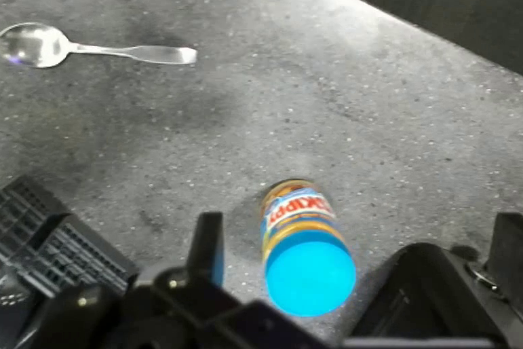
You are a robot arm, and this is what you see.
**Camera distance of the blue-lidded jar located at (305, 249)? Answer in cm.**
39

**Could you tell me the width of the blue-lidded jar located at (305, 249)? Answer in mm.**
67

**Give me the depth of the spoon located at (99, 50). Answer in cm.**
45

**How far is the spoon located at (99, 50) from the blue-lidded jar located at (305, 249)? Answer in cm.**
26

